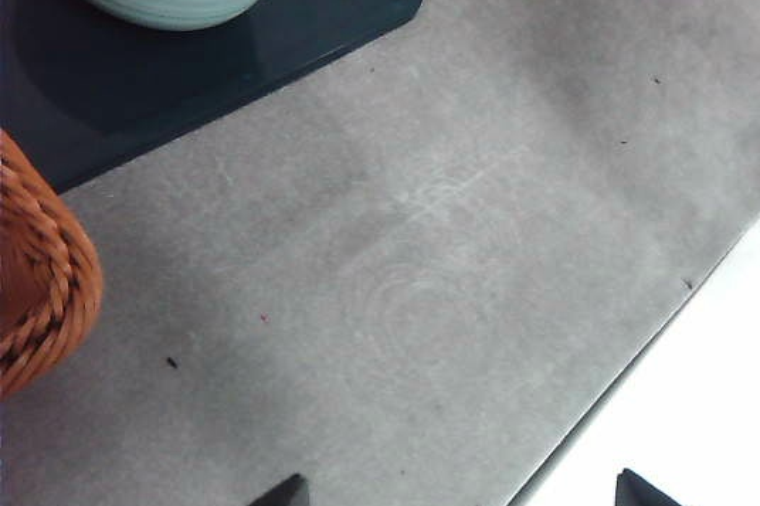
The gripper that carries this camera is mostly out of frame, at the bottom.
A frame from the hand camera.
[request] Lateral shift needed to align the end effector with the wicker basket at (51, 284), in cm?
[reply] left 13.4 centimeters
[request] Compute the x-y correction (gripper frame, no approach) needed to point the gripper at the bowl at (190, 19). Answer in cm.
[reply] left 13.0 centimeters, up 10.4 centimeters
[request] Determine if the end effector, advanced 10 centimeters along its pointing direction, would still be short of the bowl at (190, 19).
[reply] yep
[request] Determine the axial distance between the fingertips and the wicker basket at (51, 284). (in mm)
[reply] 96 millimeters
